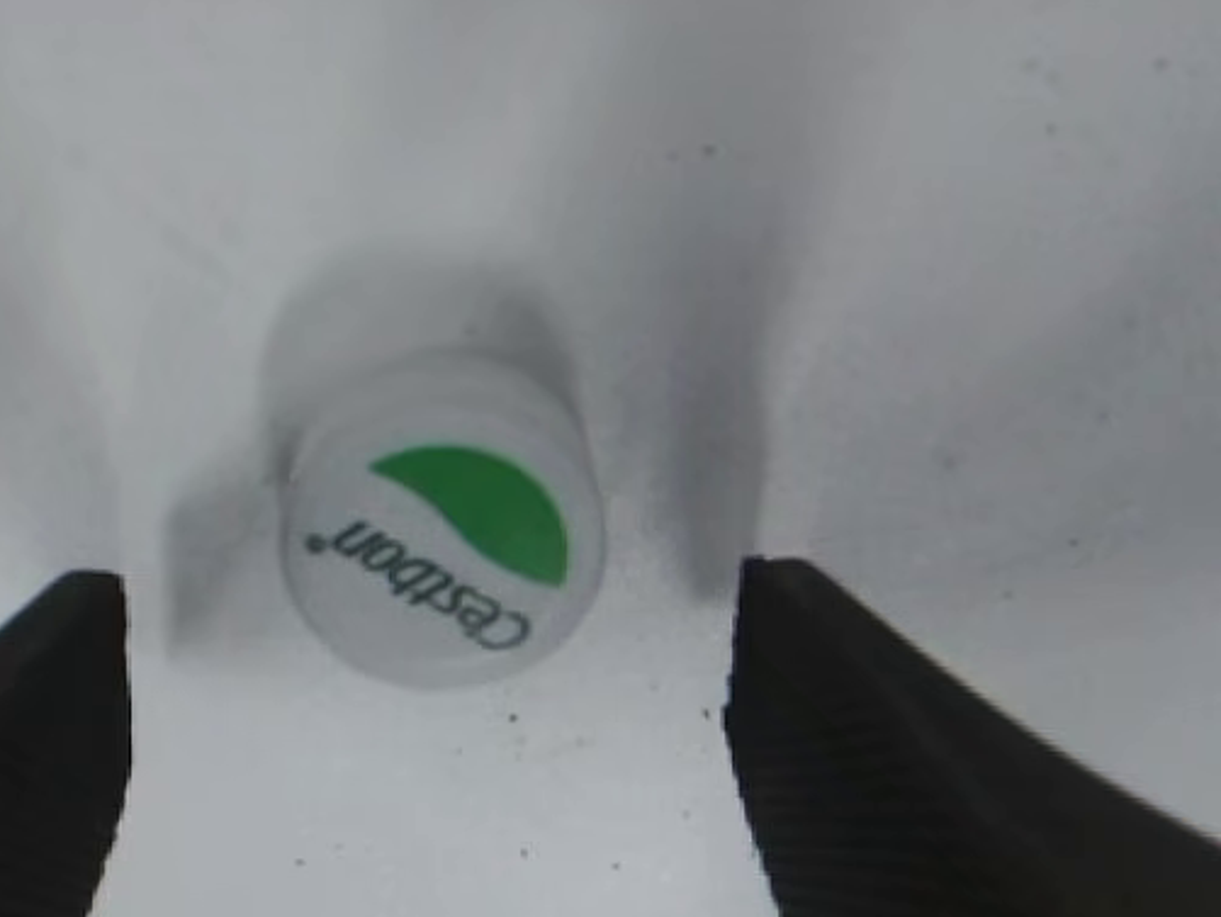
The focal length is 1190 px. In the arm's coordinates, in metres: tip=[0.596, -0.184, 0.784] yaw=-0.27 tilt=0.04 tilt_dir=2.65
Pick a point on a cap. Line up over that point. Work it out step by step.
Cap: pixel (439, 512)
Where the gripper would land: (436, 658)
Offset right in the picture ≈ -0.001 m
Offset up in the picture ≈ 0.021 m
Picture right, in the arm's axes = (cos(yaw), sin(yaw)) = (cos(-0.27), sin(-0.27)) = (0.964, -0.267)
Picture up, in the arm's axes = (-sin(yaw), cos(yaw)) = (0.267, 0.964)
Move = offset right · picture right + offset up · picture up = -0.001 · (0.964, -0.267) + 0.021 · (0.267, 0.964) = (0.005, 0.021) m
New position = tip + move = (0.596, -0.184) + (0.005, 0.021) = (0.601, -0.163) m
Length of the move = √(0.005² + 0.021²) = 0.022 m
Lined up before moving (within 0.02 m)? 0.022 ≥ 0.02, so no
